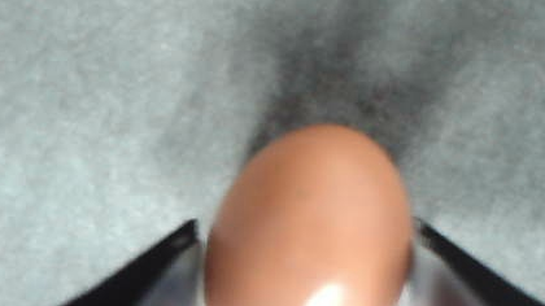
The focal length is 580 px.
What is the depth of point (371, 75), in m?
0.139
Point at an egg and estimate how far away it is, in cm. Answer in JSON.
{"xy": [309, 247], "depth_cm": 10.7}
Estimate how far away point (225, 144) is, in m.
0.146
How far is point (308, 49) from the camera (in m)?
0.139
